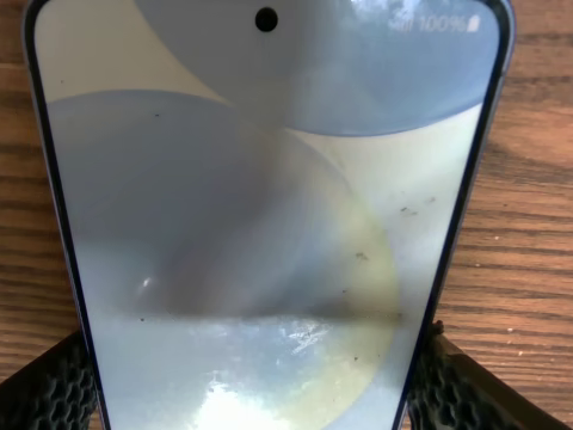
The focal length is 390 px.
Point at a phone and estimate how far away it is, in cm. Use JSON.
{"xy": [265, 126], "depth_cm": 6.3}
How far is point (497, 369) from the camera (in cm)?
10.1
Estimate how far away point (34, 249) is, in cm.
8.5
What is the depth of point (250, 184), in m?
0.07
